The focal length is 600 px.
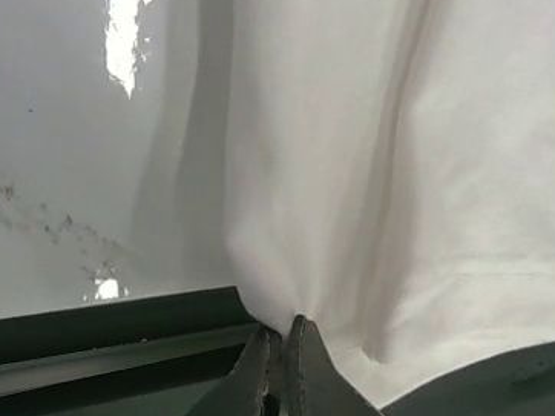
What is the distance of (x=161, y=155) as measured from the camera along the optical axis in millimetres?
135

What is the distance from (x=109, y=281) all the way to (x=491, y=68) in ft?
0.367

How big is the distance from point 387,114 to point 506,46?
0.039 m

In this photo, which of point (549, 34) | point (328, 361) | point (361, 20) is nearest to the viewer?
point (328, 361)

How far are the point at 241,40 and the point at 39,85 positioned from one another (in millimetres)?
41

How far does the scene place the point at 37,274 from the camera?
0.441 ft

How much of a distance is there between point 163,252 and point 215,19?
0.184 ft

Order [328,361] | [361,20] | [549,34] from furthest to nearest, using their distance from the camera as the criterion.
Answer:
[549,34] > [361,20] > [328,361]

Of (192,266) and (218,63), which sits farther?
(192,266)

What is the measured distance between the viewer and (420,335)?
169 millimetres

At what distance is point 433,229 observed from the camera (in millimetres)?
164

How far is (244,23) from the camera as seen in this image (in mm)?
126

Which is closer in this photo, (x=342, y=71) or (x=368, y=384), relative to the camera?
(x=342, y=71)

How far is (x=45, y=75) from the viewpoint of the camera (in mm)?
115

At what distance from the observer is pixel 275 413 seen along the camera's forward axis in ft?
0.294

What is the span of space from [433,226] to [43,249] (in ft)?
0.326

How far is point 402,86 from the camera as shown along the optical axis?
0.497 ft

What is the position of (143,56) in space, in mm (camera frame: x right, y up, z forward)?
(-26, 30, 122)

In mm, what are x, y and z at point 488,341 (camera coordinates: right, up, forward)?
(66, -42, 183)

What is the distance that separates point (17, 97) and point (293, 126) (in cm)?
5.6

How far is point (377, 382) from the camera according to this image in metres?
0.166

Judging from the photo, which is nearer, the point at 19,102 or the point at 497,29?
the point at 19,102

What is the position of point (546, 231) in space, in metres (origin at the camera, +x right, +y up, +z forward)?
(0.084, -0.007, 0.185)
